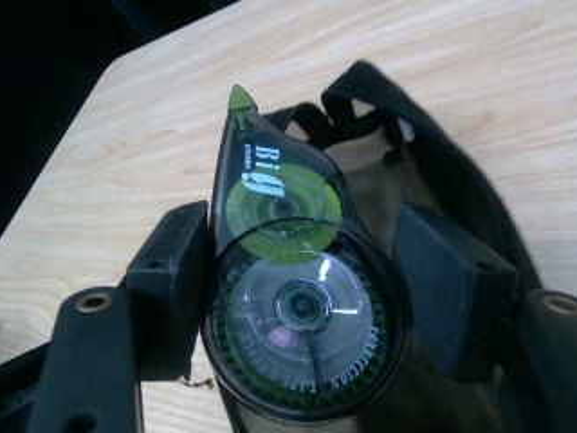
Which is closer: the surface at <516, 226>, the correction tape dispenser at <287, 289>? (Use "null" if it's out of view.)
The correction tape dispenser at <287, 289>.
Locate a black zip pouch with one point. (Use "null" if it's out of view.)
<439, 170>
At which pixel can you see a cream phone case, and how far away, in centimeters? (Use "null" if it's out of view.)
null
